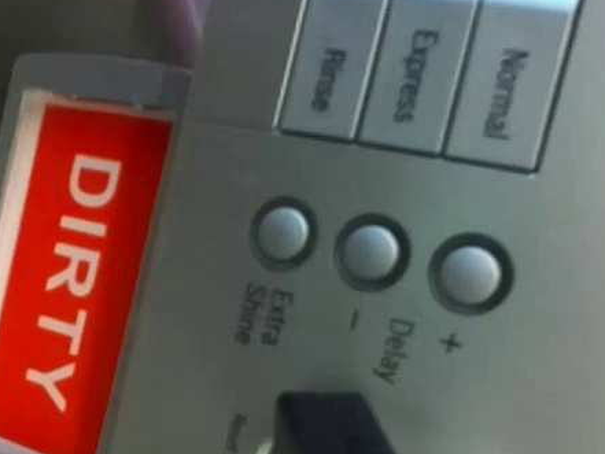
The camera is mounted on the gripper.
How far back from the lens is point [353, 17]? Round it.
19 cm
How far back from the lens is point [338, 399]? Round it.
16 cm
How far back from the lens is point [327, 125]? Round it.
19 cm
How far back from the lens is point [290, 25]? Round it.
19 cm
